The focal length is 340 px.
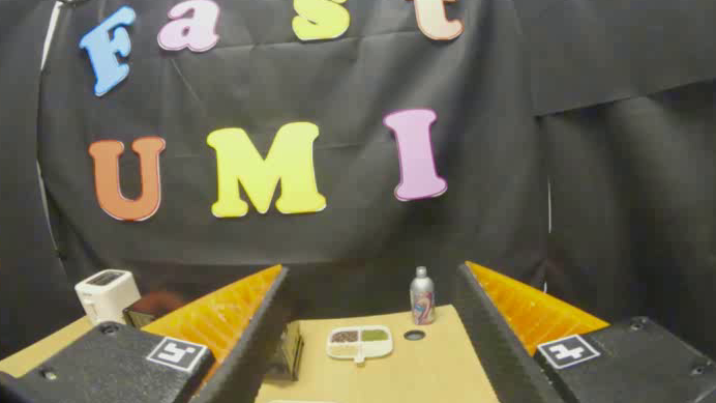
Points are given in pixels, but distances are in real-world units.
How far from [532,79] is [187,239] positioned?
142.2 centimetres

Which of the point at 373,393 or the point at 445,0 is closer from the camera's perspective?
the point at 373,393

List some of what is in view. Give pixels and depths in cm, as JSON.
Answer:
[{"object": "white appliance", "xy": [107, 294], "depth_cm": 74.7}, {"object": "small metal bottle", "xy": [422, 295], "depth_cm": 87.3}]

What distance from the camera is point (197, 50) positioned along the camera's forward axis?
950mm

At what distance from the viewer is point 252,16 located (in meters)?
0.99

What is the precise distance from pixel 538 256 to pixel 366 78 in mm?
994

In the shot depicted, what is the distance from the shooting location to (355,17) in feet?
3.51

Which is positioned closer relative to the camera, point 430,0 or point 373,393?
point 373,393

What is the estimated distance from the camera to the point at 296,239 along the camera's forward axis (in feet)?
3.38

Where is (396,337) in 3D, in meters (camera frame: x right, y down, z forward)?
(0.102, 0.431, 0.849)

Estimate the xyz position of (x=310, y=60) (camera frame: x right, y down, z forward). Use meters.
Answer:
(-0.168, -0.545, 1.043)

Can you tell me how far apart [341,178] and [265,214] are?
0.28m

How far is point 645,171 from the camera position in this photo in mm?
698

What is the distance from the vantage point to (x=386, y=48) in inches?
42.15

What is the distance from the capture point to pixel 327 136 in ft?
3.44

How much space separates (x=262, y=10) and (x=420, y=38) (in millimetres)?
616

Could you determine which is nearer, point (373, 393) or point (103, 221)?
point (373, 393)

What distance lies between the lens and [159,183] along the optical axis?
93.1 cm
